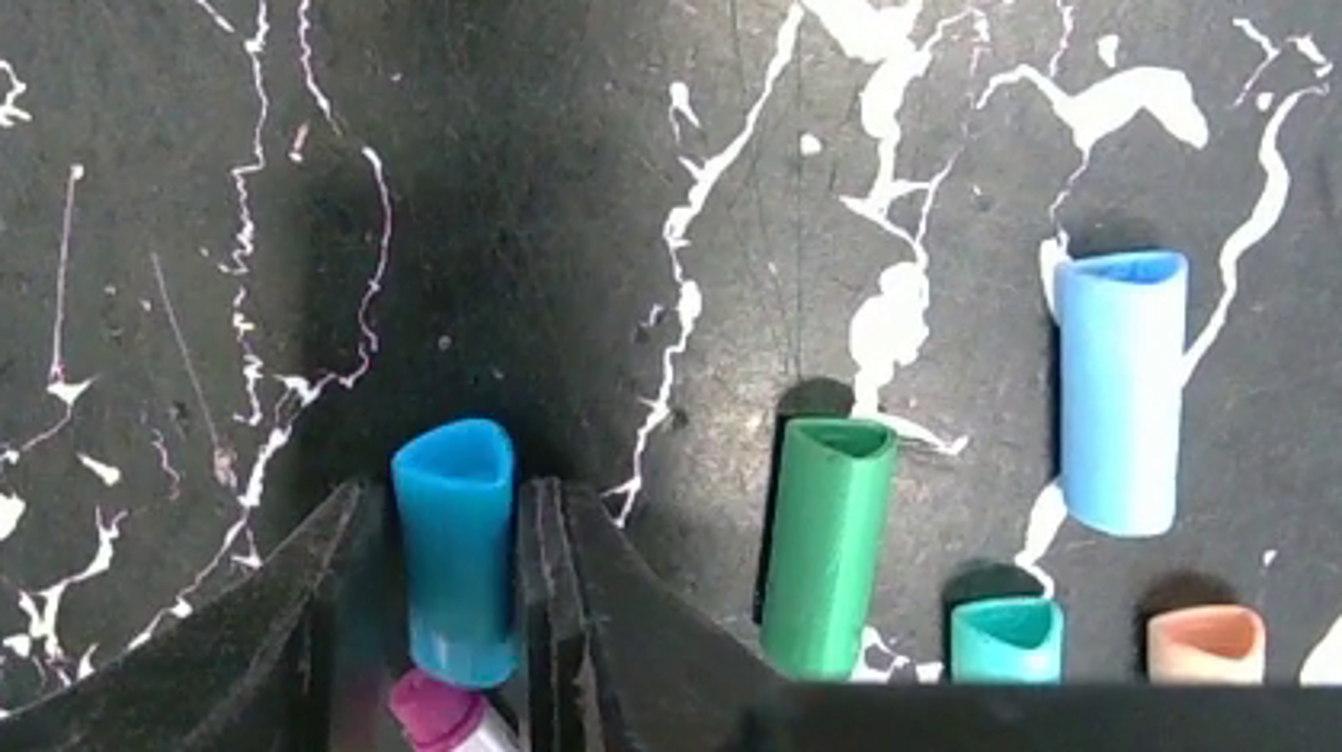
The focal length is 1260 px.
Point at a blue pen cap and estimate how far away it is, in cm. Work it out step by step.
Location: (450, 478)
Endpoints: (453, 424), (453, 683)
Size in the image = 683 − 424 = 259 px
Actual size ≈ 3.0 cm
Distance from the camera = focal length × actual size / size in the image = 1260 × 3.0 / 259 = 14.6 cm
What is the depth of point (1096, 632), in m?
0.156
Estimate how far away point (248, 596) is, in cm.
10.3
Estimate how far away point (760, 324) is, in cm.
14.4
